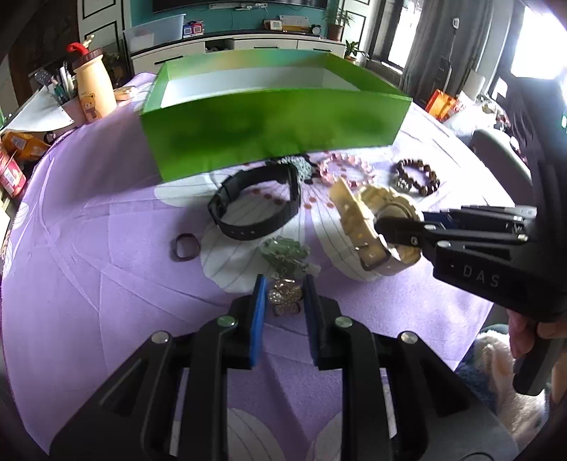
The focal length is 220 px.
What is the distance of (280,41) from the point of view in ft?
4.753

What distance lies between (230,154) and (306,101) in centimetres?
8.3

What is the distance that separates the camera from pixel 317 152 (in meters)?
0.223

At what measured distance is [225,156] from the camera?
0.185m

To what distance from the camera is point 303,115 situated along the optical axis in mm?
176

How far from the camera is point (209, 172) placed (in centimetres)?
19.2

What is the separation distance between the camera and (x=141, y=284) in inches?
4.96

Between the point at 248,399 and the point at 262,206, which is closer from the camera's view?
the point at 248,399

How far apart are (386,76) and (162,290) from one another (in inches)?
123.15

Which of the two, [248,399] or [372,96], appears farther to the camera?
[372,96]

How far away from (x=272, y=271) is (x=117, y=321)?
0.393 feet

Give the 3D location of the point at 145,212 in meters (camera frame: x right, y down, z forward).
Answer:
(-0.118, -0.011, 0.159)

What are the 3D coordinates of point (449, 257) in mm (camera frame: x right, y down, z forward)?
(77, 15, 79)

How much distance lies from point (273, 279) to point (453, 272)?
0.109m

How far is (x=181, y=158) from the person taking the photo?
16.7 centimetres

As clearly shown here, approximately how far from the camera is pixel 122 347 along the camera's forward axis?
9.8cm

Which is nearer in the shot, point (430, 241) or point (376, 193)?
point (430, 241)

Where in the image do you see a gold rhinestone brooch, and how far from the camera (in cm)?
(285, 295), 12.3 cm
